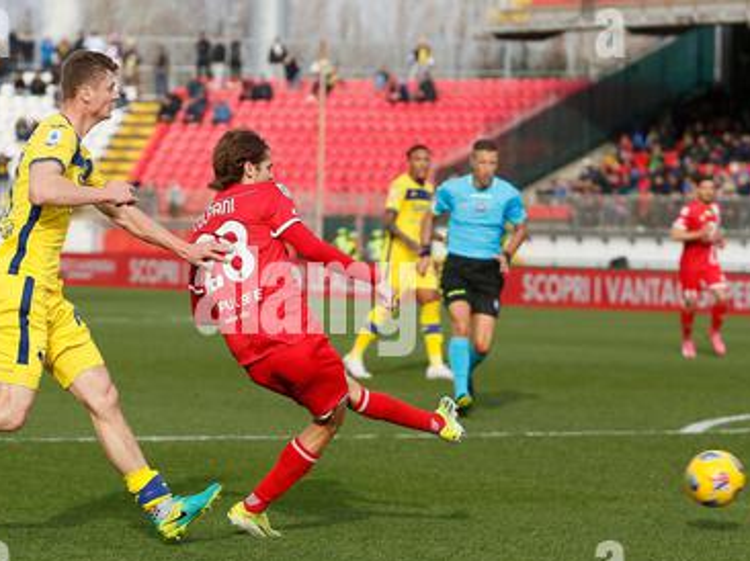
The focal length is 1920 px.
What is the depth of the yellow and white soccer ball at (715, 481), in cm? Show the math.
Edges: (685, 478), (746, 478)
Physical size ~ 32.0 cm
Size in pixels = 746 - 685 = 61 px
Depth = focal length * physical size / size in pixels = 1920 * 32.0 / 61 = 1007.2 cm
